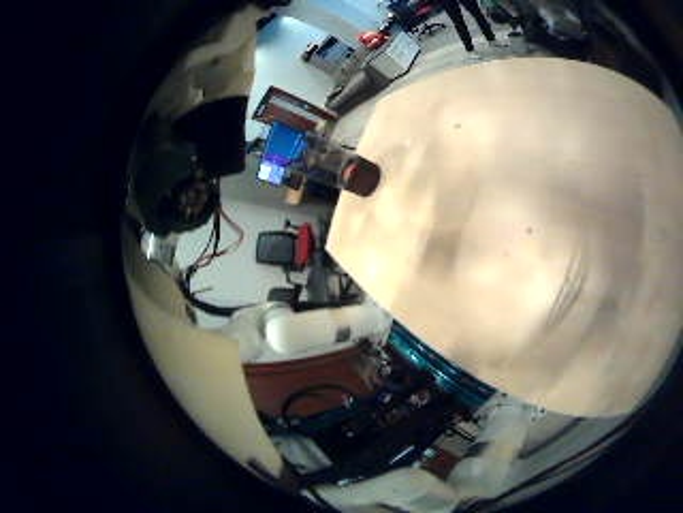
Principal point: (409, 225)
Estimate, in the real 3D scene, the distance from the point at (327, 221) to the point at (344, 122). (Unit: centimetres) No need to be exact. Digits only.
226
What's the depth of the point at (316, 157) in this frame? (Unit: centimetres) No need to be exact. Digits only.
35
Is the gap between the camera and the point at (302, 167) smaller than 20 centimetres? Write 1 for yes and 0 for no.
0
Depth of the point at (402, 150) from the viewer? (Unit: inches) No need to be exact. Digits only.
18
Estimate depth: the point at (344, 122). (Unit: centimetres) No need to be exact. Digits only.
297
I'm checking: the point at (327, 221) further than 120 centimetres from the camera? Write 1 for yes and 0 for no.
1
